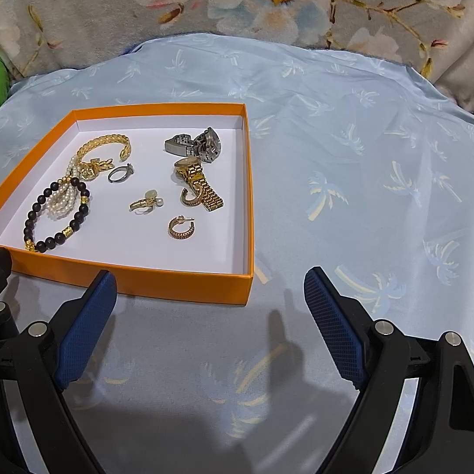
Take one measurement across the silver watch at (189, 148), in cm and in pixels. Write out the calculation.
True size ≈ 4.7 cm
Endpoints: (172, 153), (220, 142)
Apparent size = √((220 − 172)² + (153 − 142)²) = 49 px
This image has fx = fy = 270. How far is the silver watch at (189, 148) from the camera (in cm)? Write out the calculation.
Distance from the camera = focal length × true size / apparent size = 270 × 4.7 / 49 = 25.9 cm
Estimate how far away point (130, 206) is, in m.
0.20
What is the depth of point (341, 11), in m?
0.36
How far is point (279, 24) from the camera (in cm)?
40.2
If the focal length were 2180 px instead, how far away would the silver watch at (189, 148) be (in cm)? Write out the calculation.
Distance from the camera = focal length × true size / apparent size = 2180 × 4.7 / 49 = 209.1 cm
